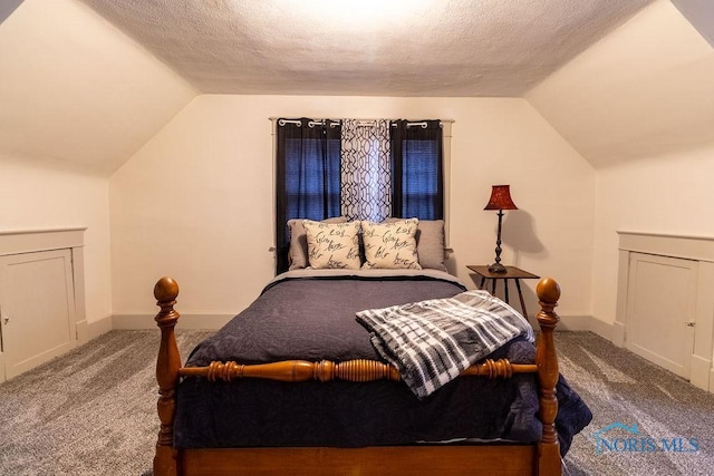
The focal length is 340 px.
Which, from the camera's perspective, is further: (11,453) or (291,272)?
(291,272)

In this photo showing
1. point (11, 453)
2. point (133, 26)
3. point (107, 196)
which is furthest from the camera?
point (107, 196)

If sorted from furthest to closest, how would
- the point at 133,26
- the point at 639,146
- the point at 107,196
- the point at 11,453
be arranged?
the point at 107,196, the point at 639,146, the point at 133,26, the point at 11,453

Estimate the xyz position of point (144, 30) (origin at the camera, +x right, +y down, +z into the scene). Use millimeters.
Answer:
(-1263, -1233, 2045)

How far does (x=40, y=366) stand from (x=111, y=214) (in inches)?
52.6

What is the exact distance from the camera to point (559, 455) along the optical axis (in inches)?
42.4

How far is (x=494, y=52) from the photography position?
90.3 inches

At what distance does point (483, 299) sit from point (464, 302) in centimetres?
8

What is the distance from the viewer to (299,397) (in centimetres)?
108

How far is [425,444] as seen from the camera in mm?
1105

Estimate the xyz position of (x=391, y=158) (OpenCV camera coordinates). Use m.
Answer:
(0.31, -0.72, 3.11)

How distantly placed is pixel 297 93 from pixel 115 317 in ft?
8.60

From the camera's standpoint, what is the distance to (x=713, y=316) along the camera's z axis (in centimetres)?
210

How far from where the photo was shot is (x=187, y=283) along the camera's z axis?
3178mm

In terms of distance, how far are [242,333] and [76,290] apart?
2.39 metres

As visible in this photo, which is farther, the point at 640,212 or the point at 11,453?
the point at 640,212

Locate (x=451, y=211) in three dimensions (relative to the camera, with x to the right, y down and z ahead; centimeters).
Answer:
(87, -25, 319)

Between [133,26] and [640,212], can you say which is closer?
[133,26]

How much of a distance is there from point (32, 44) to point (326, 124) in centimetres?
191

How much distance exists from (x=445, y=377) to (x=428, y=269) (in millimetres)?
1598

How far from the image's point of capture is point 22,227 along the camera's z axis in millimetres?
2328

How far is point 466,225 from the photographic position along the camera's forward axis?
126 inches

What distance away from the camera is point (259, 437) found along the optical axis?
1.08 meters
